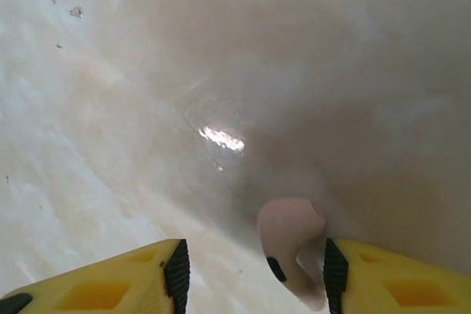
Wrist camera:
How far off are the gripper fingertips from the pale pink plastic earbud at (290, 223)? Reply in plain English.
Right now, the pale pink plastic earbud at (290, 223) is 13 mm from the gripper tips.
